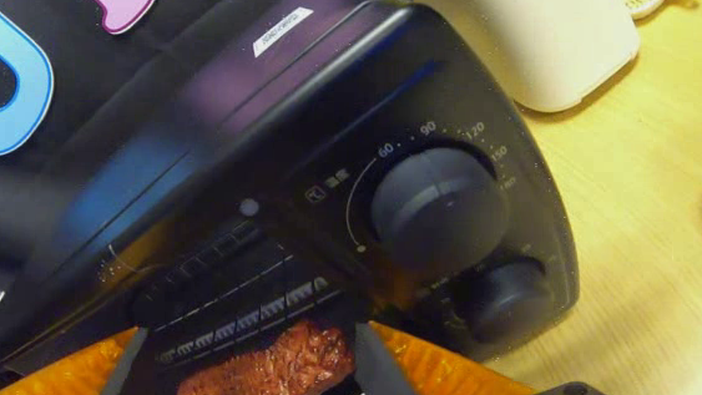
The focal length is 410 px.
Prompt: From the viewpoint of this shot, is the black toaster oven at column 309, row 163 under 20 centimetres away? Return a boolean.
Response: true

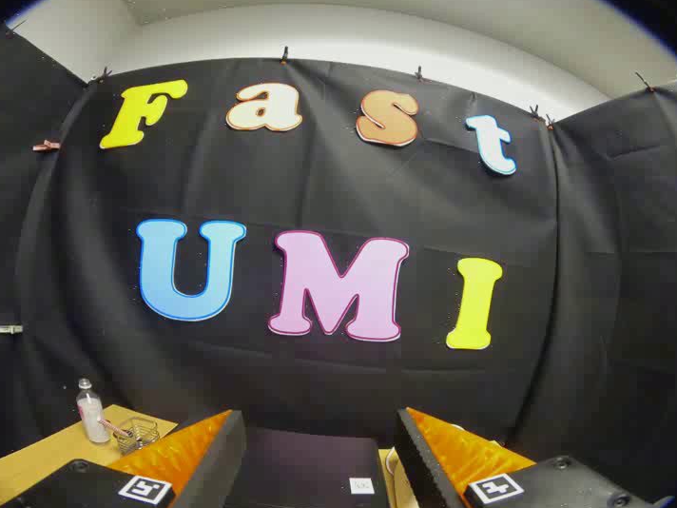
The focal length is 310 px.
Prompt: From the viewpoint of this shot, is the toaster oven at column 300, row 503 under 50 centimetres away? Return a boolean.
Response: true

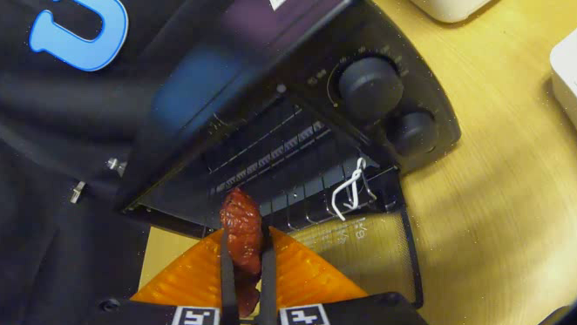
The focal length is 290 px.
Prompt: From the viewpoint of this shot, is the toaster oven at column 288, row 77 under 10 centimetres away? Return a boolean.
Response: false

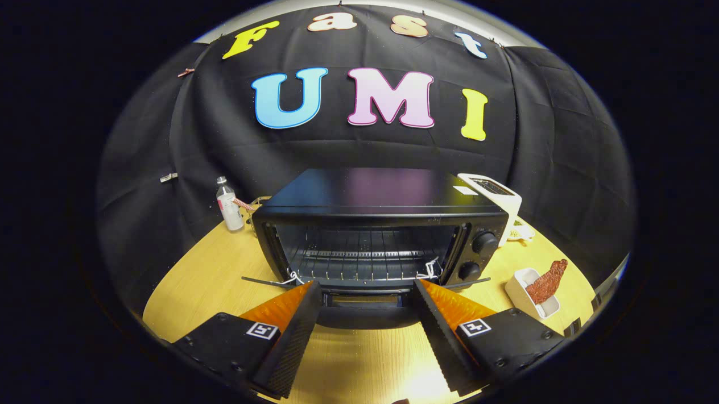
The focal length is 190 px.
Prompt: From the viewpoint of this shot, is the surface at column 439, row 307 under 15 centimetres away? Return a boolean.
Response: true

